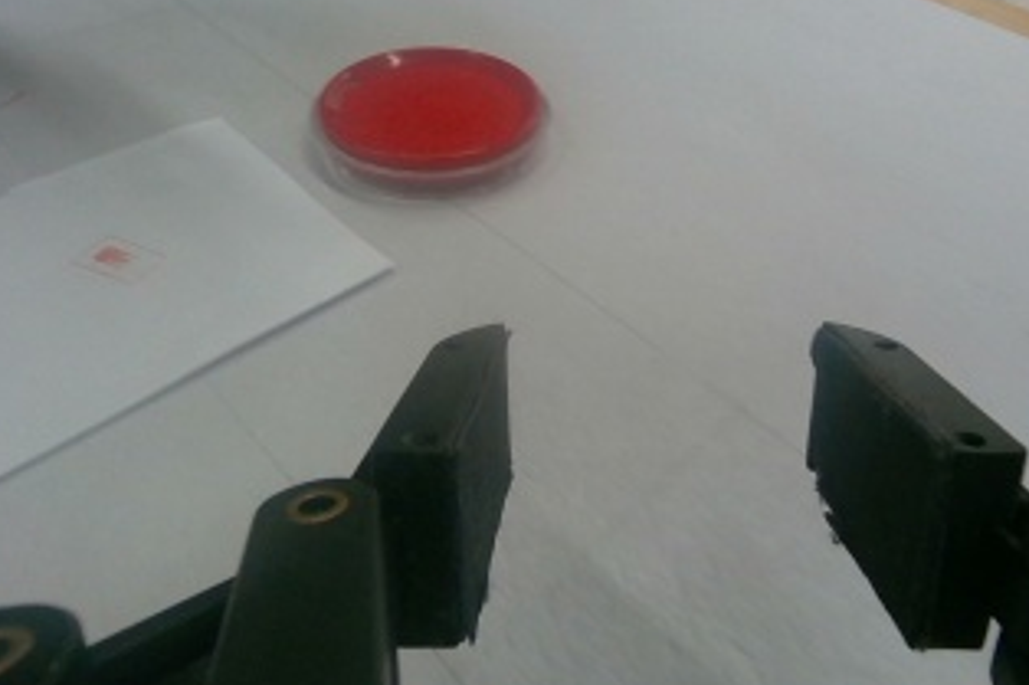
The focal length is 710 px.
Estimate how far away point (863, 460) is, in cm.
8.7
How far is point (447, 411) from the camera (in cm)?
7.9
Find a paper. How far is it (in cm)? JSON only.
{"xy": [149, 257], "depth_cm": 20.1}
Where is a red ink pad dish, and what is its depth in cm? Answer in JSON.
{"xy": [427, 113], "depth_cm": 23.9}
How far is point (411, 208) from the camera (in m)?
0.224
